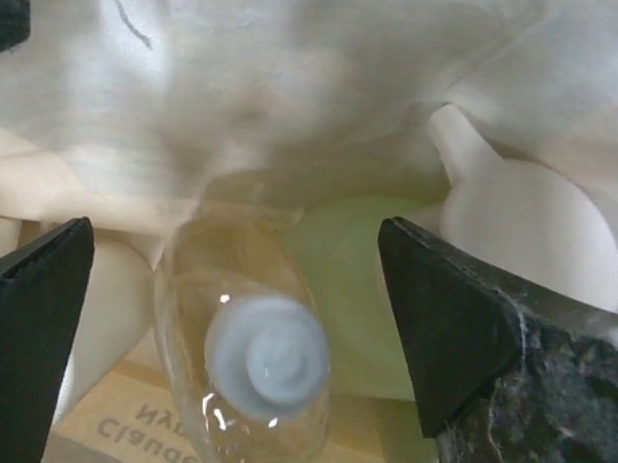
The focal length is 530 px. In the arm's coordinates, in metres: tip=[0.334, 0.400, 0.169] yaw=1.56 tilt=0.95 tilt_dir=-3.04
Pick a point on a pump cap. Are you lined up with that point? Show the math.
Pump cap: pixel (266, 344)
Spot straight below the gripper: (260, 221)
Error right in the image ≈ 0.011 m
Error up in the image ≈ -0.026 m
Image right, in the arm's axes = (cos(yaw), sin(yaw)) = (cos(1.56), sin(1.56)) = (0.011, 1.000)
Image up, in the arm's axes = (-sin(yaw), cos(yaw)) = (-1.000, 0.011)
Move = error right * image right + error up * image up = 0.011 * (0.011, 1.000) + (-0.026) * (-1.000, 0.011) = (0.026, 0.011) m
New position = tip + move = (0.334, 0.400) + (0.026, 0.011) = (0.360, 0.411) m
Distance to move = sqrt(0.026^2 + 0.011^2) = 0.028 m
Lined up (within 0.02 m)? 0.028 >= 0.02, so no
